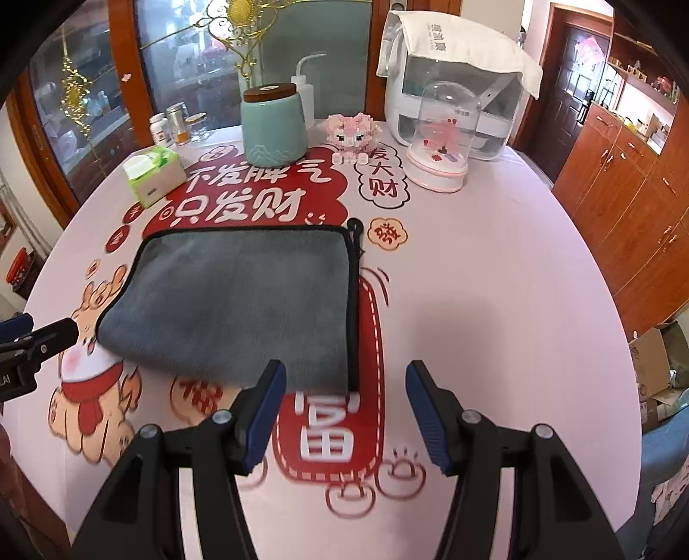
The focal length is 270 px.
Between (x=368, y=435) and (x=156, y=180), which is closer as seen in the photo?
(x=368, y=435)

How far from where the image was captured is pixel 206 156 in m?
0.44

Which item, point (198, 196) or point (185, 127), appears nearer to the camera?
point (198, 196)

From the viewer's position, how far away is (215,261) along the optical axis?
274 mm

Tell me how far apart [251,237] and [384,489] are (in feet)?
0.97

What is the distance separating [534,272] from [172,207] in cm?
56.1

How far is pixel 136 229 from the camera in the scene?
32.5 cm

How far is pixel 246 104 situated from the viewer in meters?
0.31

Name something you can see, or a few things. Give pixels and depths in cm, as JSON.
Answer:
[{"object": "domed ornament", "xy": [443, 138], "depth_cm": 32.5}, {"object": "counter", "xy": [495, 301], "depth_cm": 26.9}]

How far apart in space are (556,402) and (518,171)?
49.9 cm

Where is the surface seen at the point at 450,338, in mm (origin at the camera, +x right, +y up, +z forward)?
(104, -43, 244)

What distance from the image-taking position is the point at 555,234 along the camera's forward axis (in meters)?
0.35

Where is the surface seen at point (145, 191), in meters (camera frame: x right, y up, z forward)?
(-0.343, 0.178, 0.330)

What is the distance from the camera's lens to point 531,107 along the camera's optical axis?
179.4 centimetres

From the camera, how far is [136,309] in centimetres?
23.0

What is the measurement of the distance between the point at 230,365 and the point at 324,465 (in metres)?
0.11

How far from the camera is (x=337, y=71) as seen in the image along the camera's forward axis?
0.47 meters
